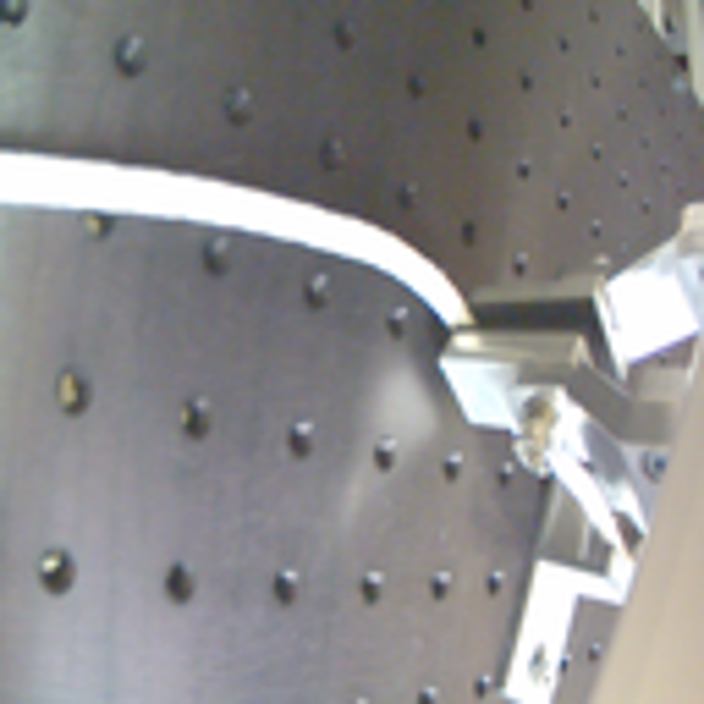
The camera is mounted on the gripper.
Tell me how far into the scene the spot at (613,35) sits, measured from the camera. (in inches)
9.0 inches.
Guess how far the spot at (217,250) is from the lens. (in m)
0.114 metres.
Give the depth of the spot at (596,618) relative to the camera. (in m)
0.206 metres.
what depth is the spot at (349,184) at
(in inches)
5.3 inches.
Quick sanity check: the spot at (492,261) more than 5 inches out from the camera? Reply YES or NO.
YES.
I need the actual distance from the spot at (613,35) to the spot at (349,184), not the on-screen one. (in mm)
171 millimetres.
